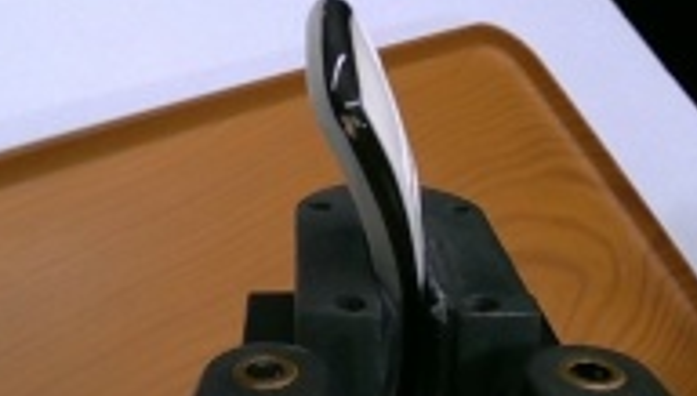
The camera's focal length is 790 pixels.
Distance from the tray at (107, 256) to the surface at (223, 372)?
Around 195 mm.
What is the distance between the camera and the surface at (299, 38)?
About 369 mm.
